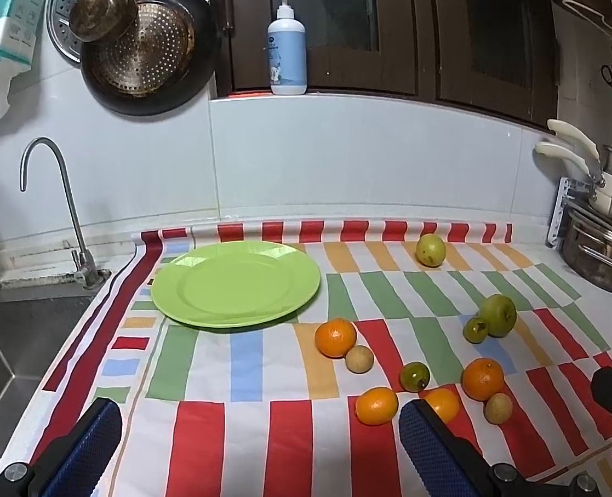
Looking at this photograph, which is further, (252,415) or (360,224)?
(360,224)

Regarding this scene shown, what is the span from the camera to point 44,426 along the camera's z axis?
20.9 centimetres

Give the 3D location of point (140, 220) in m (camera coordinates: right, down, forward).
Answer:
(-0.290, -0.059, 0.548)

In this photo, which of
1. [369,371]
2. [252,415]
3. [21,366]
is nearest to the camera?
[252,415]

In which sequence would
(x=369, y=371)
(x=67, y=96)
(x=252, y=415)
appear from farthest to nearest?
1. (x=67, y=96)
2. (x=369, y=371)
3. (x=252, y=415)

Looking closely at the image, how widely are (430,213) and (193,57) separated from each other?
48.2 cm

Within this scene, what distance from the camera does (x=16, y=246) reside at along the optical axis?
512 mm

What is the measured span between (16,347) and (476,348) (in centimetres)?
78.4

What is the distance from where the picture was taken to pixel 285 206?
1.893 feet

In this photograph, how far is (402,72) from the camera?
1.849 feet

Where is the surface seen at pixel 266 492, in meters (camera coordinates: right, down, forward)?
(-0.023, 0.167, 0.188)

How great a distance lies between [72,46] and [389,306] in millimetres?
640

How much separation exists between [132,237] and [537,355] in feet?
2.086

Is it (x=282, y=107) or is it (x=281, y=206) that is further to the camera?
(x=281, y=206)

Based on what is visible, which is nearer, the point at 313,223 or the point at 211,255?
the point at 211,255

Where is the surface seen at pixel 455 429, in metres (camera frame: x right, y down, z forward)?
(0.134, 0.146, 0.238)

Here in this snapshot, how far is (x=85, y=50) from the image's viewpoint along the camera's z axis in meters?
0.375

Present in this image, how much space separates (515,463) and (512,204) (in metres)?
0.570

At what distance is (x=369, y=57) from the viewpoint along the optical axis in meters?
0.547

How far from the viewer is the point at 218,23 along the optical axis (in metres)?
0.476

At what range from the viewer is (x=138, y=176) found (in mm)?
517

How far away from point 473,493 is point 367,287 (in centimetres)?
39.7

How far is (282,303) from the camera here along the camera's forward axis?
38.9cm
